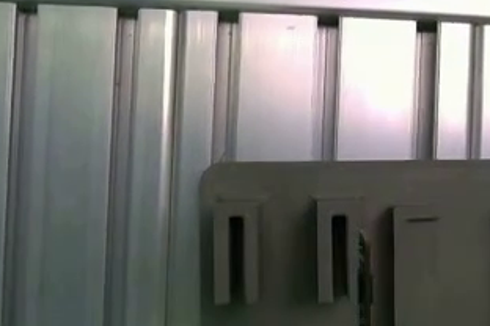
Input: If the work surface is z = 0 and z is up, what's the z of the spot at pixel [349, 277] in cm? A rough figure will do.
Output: 2 centimetres
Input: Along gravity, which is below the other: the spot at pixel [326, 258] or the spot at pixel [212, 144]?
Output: the spot at pixel [212, 144]
